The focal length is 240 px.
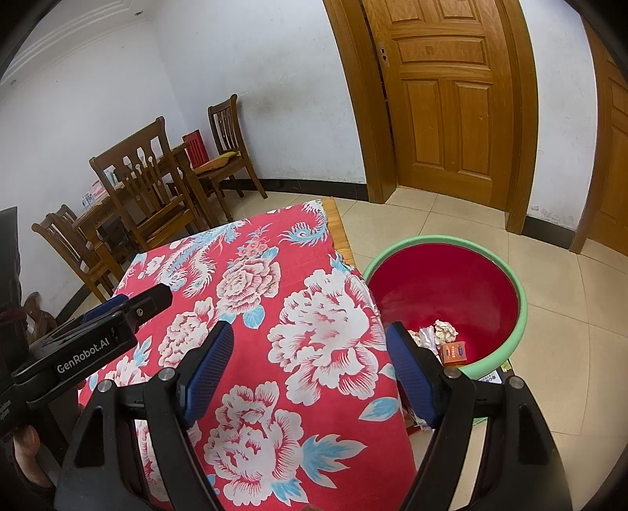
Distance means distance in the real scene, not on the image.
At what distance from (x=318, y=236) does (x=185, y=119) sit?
8.806 ft

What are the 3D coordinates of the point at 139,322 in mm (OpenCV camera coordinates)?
(-112, 40, 125)

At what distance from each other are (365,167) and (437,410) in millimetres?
1455

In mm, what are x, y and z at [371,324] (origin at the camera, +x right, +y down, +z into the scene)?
(66, 70, 255)

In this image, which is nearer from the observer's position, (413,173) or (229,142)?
(413,173)

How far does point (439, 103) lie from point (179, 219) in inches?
62.25

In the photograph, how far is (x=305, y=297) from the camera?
1.015 ft

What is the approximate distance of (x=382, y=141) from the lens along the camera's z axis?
1292mm

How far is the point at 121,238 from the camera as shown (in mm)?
1241

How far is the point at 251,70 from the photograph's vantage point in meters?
1.287

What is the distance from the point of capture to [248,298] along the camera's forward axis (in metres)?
0.335

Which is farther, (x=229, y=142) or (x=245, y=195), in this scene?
(x=245, y=195)

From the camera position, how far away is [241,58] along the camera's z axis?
1.240 meters

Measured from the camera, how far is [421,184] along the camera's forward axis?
1.444 metres

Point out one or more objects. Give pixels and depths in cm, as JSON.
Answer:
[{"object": "small orange box", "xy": [454, 354], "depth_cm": 38.7}]

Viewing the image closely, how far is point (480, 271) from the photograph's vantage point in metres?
0.325

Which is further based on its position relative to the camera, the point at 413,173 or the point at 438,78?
the point at 413,173

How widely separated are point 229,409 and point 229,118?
77.06 inches
